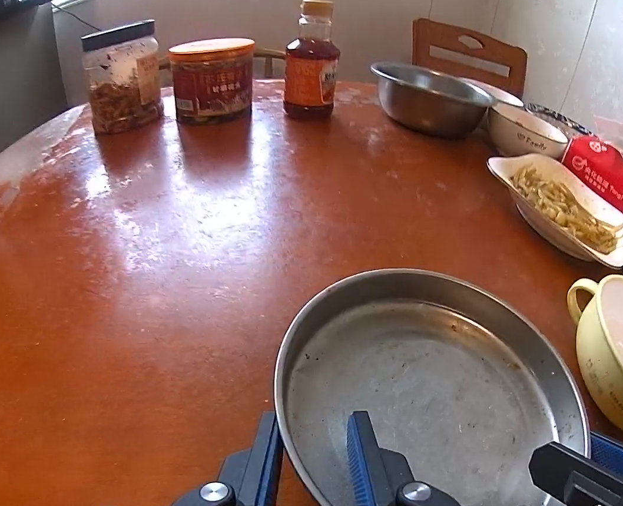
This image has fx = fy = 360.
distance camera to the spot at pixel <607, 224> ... 30.3 centimeters.
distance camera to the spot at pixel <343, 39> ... 111.0 centimeters.
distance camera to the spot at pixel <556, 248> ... 28.1 centimeters.
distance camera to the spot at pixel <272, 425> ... 10.4 centimeters.
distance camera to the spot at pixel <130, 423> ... 14.2 centimeters.
